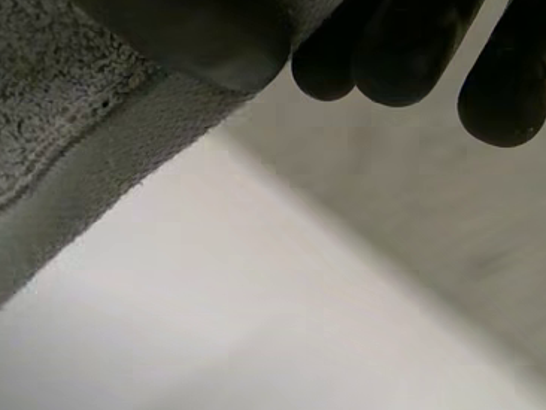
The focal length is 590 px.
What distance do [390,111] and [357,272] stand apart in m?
0.174

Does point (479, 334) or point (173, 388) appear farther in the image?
point (479, 334)

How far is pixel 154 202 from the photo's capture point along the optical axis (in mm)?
531

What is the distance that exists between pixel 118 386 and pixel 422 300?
37.5cm

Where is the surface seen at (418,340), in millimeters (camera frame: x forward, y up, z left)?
(553, -126, -136)

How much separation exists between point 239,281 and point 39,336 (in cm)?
17.8

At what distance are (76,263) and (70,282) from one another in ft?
0.073

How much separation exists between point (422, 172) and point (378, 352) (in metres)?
0.206

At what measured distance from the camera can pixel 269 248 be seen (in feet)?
1.846

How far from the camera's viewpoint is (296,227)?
0.629m

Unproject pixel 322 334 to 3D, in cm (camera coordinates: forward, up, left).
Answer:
(48.5, -10.4, -4.1)

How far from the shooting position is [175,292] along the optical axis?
439 millimetres

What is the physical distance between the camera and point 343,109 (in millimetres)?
647

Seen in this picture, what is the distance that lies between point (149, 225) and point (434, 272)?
0.306 m

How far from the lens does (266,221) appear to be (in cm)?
60.6

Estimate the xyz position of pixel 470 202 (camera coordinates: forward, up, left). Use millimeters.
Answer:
(592, 3, -203)

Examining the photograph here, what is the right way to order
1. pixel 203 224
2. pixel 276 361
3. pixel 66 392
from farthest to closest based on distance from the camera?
1. pixel 203 224
2. pixel 276 361
3. pixel 66 392

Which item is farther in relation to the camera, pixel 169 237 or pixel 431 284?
pixel 431 284

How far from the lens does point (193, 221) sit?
0.536 metres

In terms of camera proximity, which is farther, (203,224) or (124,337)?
(203,224)

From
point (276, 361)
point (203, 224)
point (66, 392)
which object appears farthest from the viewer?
point (203, 224)

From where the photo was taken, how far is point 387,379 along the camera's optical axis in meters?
0.476

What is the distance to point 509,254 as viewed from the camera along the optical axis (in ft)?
1.909
